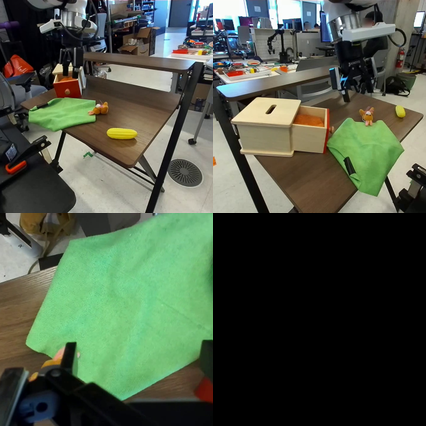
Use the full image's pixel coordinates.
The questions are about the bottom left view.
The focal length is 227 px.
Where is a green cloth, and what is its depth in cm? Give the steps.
Pixel: (138, 299)
Edges: (132, 226), (132, 395)
Size in the image = 395 - 226 = 169 px
Physical size: about 22.1 cm
Distance from the camera = focal length * physical size / size in the image = 227 * 22.1 / 169 = 29.7 cm
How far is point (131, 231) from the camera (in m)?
0.301
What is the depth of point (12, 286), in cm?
32.6
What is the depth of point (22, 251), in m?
1.014
